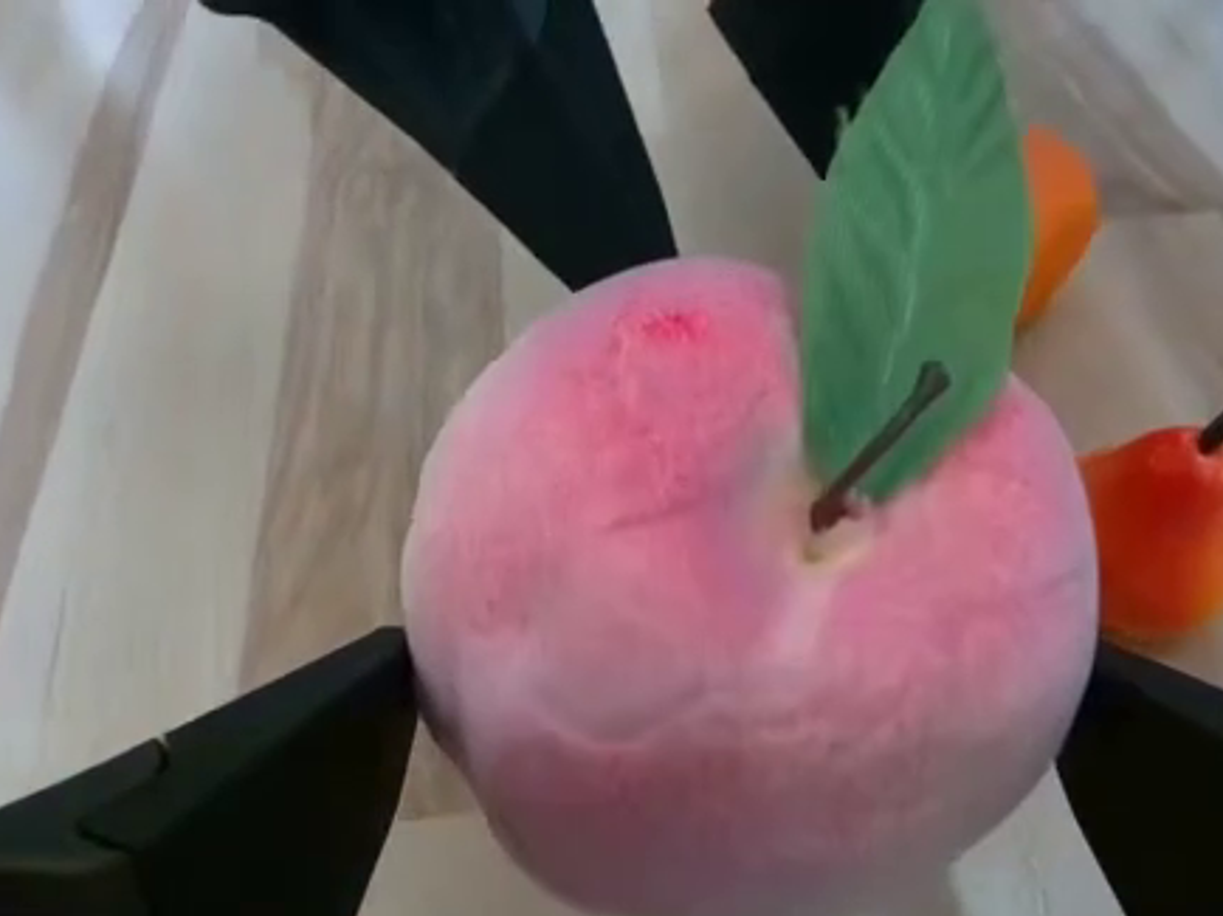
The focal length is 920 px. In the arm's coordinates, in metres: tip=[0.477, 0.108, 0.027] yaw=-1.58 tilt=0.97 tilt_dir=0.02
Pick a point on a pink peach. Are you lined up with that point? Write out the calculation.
Pink peach: pixel (748, 610)
Going straight down, the gripper lands at: (741, 670)
Offset right in the image ≈ -0.001 m
Offset up in the image ≈ -0.010 m (measured in the arm's xy plane; from this camera angle, the point appears above the landing spot)
Image right, in the arm's axes = (cos(yaw), sin(yaw)) = (cos(-1.58), sin(-1.58)) = (-0.009, -1.000)
Image up, in the arm's axes = (-sin(yaw), cos(yaw)) = (1.000, -0.009)
Move = offset right × image right + offset up × image up = -0.001 × (-0.009, -1.000) + (-0.010) × (1.000, -0.009) = (-0.010, 0.001) m
Target = tip + move = (0.477, 0.108) + (-0.010, 0.001) = (0.467, 0.109) m
Distance to move = √((-0.010)² + 0.001²) = 0.010 m
Lined up (within 0.02 m)? 0.010 < 0.02, so yes
